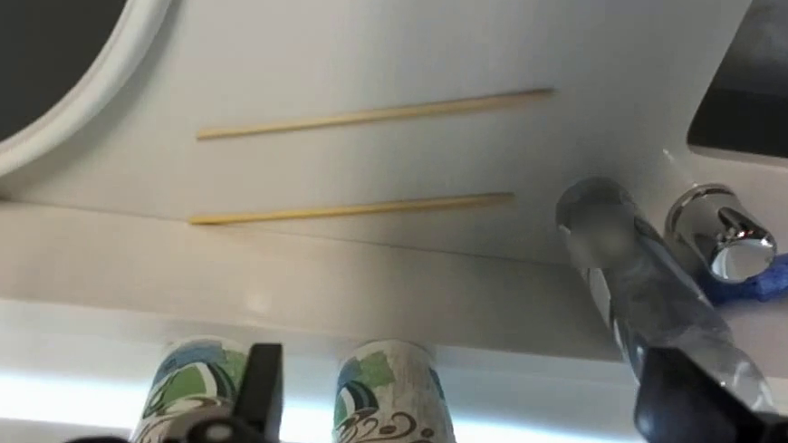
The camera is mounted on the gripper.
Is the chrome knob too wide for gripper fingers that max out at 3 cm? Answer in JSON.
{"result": true}
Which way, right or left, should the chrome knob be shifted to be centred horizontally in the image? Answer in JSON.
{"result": "left"}
